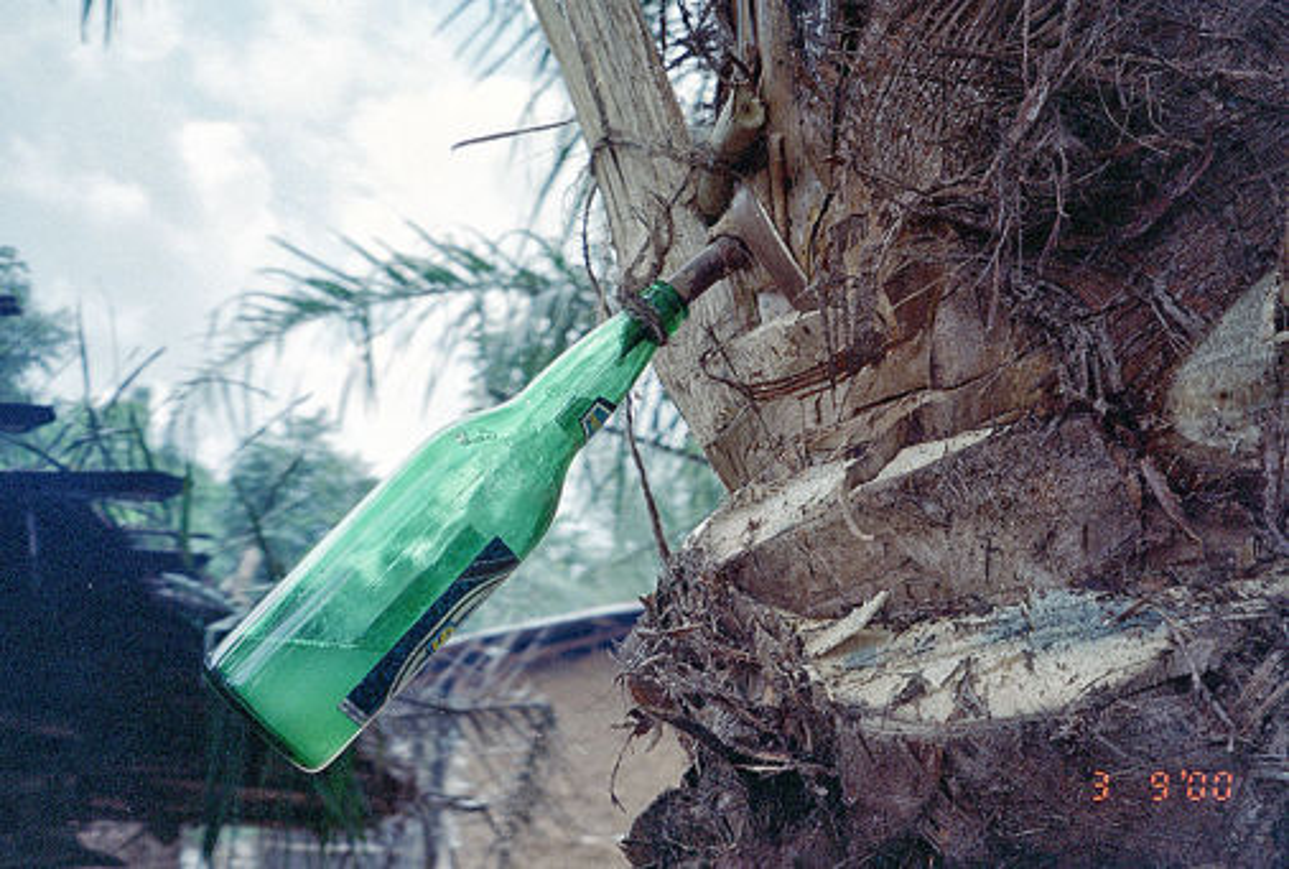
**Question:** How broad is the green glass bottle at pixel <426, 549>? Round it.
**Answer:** 7 centimetres wide.

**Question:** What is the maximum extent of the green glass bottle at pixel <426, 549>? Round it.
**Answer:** I'd put the green glass bottle at pixel <426, 549> at 31 centimetres.

